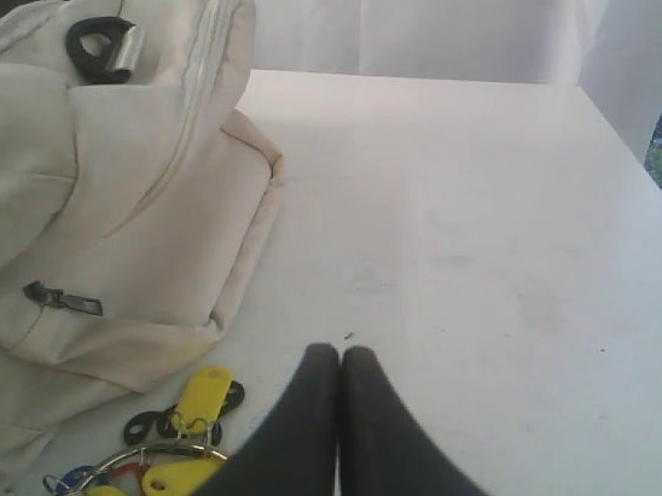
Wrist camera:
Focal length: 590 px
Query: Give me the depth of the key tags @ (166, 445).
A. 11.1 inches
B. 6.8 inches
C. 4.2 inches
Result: A. 11.1 inches
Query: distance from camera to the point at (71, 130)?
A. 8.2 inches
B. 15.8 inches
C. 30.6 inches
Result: A. 8.2 inches
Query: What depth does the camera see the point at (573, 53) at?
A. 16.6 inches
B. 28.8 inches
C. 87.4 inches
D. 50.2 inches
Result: B. 28.8 inches
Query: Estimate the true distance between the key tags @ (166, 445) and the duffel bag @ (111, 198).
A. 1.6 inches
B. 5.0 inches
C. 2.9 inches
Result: B. 5.0 inches
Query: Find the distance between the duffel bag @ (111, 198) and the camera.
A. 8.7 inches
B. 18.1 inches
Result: A. 8.7 inches
